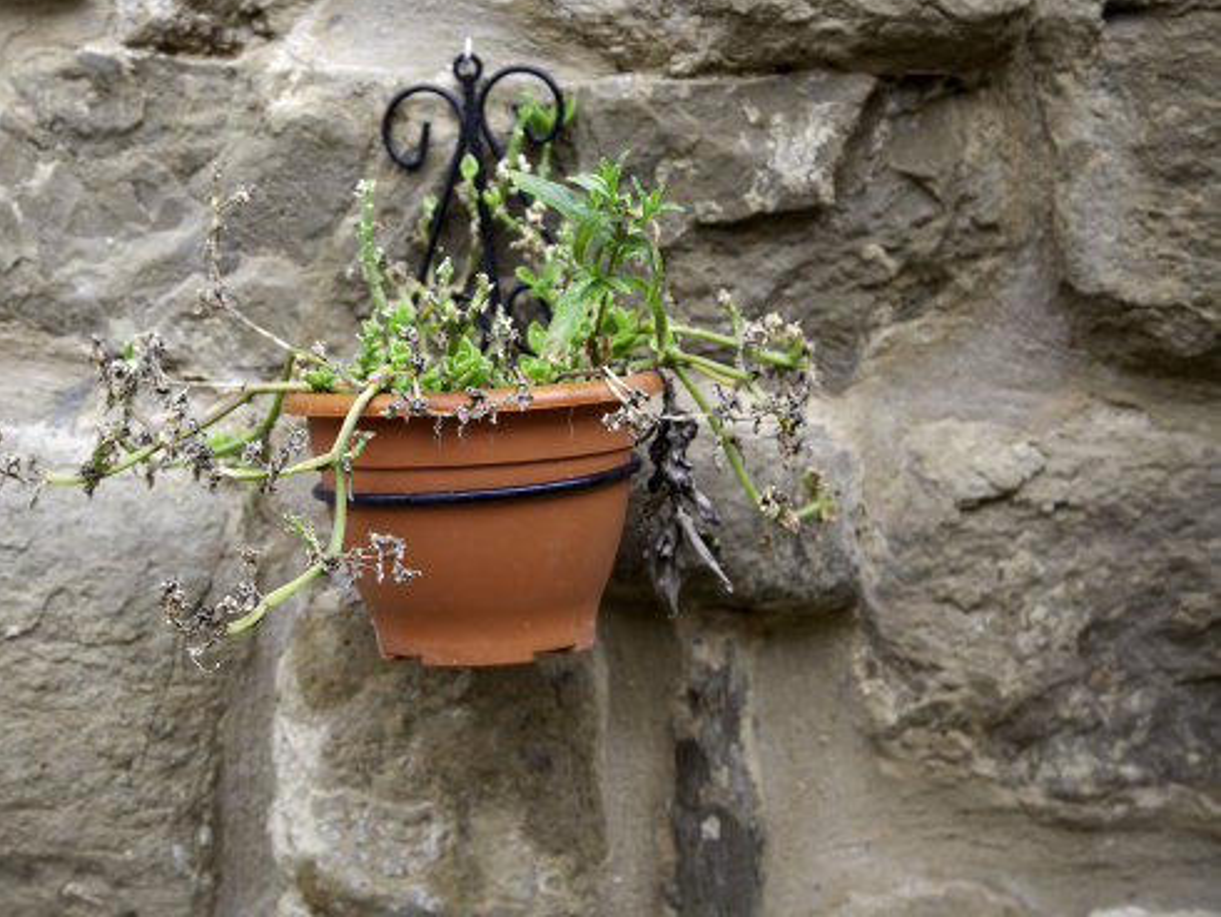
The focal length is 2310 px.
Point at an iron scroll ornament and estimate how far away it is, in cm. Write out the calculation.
Location: (467, 145)
Endpoints: (479, 61), (492, 310)
Size in pixels = √((492 - 479)² + (310 - 61)²) = 249 px
Physical size ≈ 12.1 cm
Distance = focal length · physical size / size in pixels = 2310 · 12.1 / 249 = 112.3 cm
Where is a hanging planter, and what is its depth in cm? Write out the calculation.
Location: (474, 409)
Endpoints: (3, 477), (803, 342)
Size in pixels = √((803 - 3)² + (477 - 342)²) = 811 px
Physical size ≈ 35.0 cm
Distance = focal length · physical size / size in pixels = 2310 · 35.0 / 811 = 99.7 cm
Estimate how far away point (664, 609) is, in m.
1.128
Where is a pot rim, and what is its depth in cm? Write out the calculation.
Location: (459, 399)
Endpoints: (285, 409), (664, 384)
Size in pixels = √((664 - 285)² + (409 - 384)²) = 380 px
Physical size ≈ 16.0 cm
Distance = focal length · physical size / size in pixels = 2310 · 16.0 / 380 = 97.3 cm
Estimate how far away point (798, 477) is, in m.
1.116
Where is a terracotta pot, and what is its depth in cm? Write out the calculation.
Location: (489, 517)
Endpoints: (350, 527), (624, 512)
Size in pixels = √((624 - 350)² + (527 - 512)²) = 274 px
Physical size ≈ 11.7 cm
Distance = focal length · physical size / size in pixels = 2310 · 11.7 / 274 = 98.6 cm
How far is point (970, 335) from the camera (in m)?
1.155
